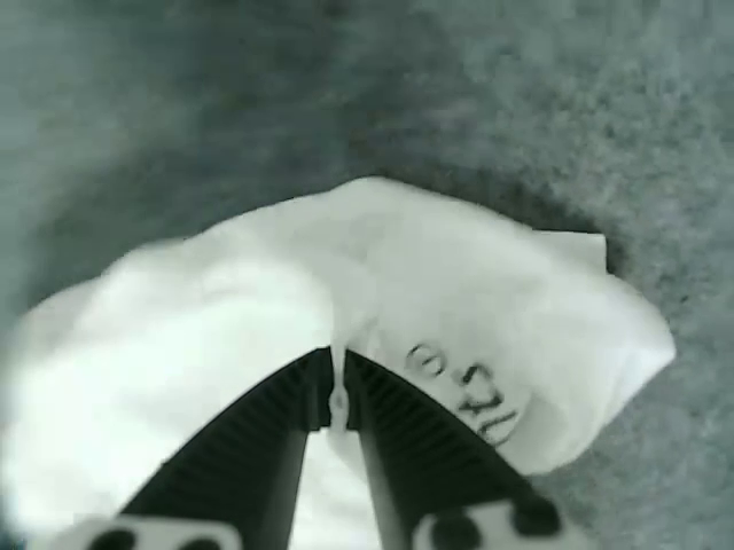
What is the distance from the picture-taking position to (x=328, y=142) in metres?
0.14

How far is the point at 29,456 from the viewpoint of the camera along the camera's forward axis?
0.15 m

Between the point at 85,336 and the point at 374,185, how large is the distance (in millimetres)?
87

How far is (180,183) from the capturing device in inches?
5.58

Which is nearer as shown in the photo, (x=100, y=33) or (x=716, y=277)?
(x=100, y=33)

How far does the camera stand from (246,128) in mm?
135

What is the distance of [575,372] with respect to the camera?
0.14 metres

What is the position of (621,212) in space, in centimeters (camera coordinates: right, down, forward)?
(7.3, -1.8, 14.9)

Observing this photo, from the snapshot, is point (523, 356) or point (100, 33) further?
point (523, 356)

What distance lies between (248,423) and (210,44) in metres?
0.09

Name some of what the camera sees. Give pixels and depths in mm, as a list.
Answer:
- white shirt [459,299]: 141 mm

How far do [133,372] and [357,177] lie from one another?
0.08m

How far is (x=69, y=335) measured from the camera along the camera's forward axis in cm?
14.0

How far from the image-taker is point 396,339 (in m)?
0.14

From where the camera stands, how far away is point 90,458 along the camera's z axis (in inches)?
6.03

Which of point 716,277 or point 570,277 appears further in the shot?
point 716,277

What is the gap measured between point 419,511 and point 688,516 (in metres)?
0.19

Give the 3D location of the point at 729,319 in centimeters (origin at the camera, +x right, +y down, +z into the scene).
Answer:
(11.8, 1.4, 16.8)
